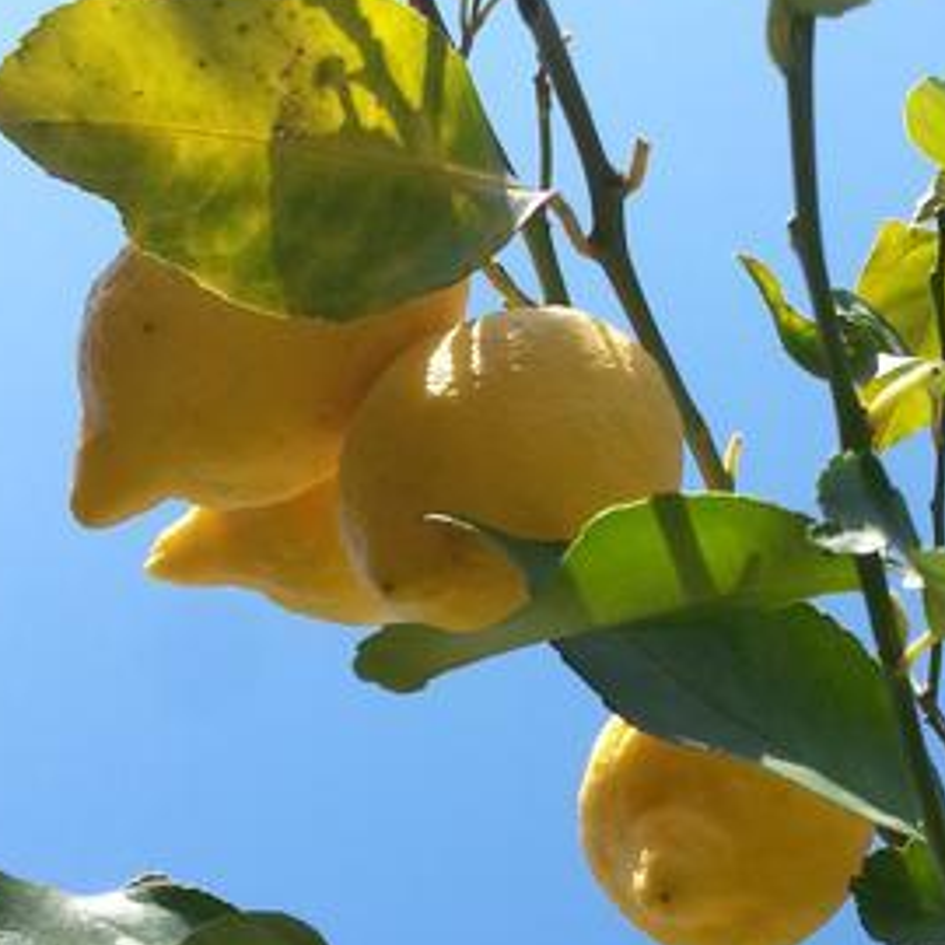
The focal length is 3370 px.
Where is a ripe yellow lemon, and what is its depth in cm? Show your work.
Location: (218, 390)
Opposite edges: (82, 421), (463, 309)
Span in the image = √((463 - 82)² + (421 - 309)²) = 397 px
True span ≈ 7.2 cm
Distance from the camera = focal length · true span / span in the image = 3370 · 7.2 / 397 = 61.1 cm
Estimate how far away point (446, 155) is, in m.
0.557
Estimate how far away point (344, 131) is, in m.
0.550
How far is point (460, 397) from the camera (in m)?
0.575
